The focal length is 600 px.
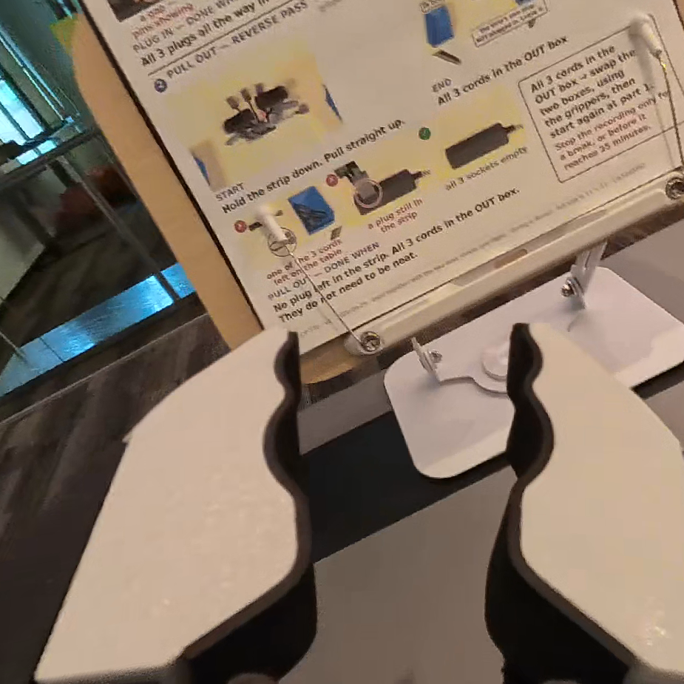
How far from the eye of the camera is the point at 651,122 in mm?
319

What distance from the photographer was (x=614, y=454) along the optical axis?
85 millimetres

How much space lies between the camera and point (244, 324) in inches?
13.96

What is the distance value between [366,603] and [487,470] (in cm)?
12.0

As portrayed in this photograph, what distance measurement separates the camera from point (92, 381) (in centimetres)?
296.1

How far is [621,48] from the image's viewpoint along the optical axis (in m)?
0.318

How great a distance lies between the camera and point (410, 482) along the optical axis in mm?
430

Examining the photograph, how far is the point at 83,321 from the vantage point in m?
3.645

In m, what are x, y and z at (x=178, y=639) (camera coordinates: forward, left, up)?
(0.065, 0.017, -0.032)

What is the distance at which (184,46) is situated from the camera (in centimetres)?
32.8

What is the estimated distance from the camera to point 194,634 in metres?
0.066

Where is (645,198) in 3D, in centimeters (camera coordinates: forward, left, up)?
(31.1, -16.8, 7.7)

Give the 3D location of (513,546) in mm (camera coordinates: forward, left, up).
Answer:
(72, -22, -26)
